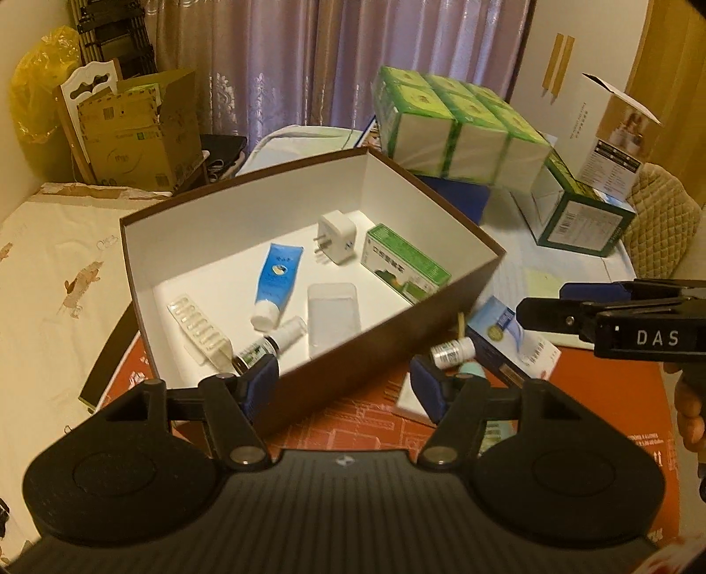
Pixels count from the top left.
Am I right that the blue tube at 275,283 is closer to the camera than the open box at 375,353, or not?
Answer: Nope
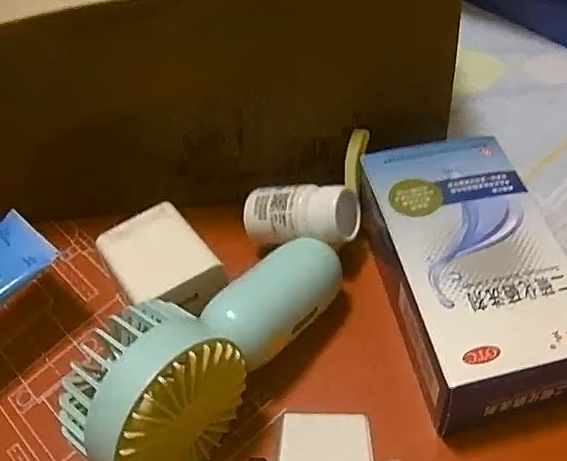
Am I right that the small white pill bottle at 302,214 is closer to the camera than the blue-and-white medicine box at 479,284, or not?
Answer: Nope
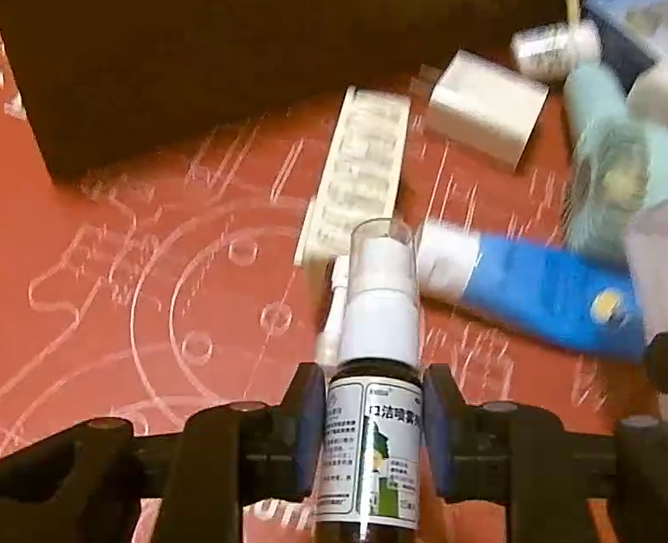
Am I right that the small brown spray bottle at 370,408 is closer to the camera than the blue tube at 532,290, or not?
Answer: Yep
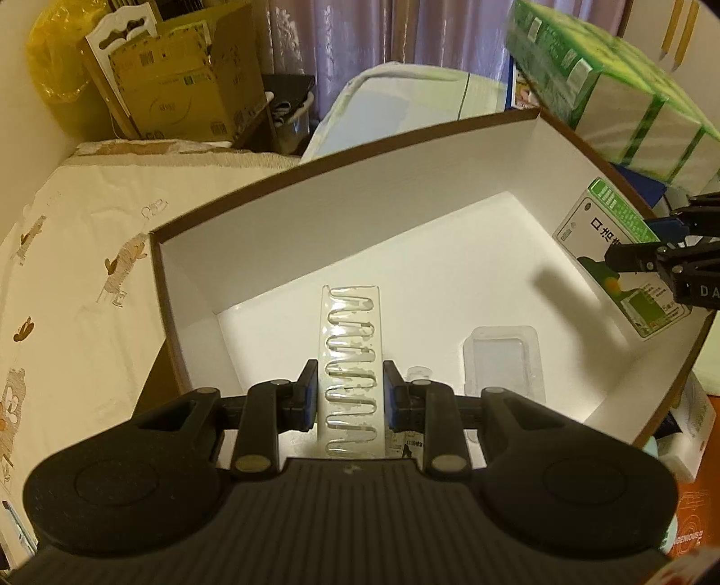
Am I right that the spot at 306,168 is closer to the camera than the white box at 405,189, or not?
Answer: Yep
